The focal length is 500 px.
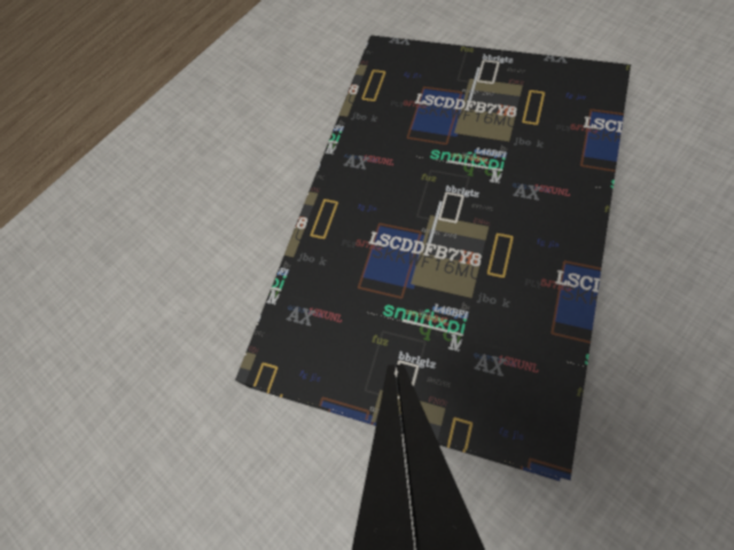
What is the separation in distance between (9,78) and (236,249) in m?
1.86

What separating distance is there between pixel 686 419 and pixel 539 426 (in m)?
0.07

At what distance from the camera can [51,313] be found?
0.28 m

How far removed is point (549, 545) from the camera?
0.678 feet

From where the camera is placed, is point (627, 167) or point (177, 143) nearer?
point (627, 167)

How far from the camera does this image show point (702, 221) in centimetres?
25.2

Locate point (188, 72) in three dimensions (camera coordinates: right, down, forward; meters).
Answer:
(-0.121, -0.137, 0.341)

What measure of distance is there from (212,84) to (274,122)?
5.8 centimetres

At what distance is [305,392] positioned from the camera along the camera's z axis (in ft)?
0.74

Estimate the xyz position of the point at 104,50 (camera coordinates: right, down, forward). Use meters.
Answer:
(-0.852, -0.729, 1.638)

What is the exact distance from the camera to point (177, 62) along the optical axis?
1.57 m

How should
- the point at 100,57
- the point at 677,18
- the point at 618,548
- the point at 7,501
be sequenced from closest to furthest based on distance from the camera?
1. the point at 618,548
2. the point at 7,501
3. the point at 677,18
4. the point at 100,57

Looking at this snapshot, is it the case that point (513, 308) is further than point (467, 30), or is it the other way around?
point (467, 30)

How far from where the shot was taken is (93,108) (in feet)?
5.06

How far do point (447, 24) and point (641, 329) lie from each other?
0.731ft

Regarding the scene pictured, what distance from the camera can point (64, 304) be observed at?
283mm

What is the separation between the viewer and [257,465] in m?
0.23
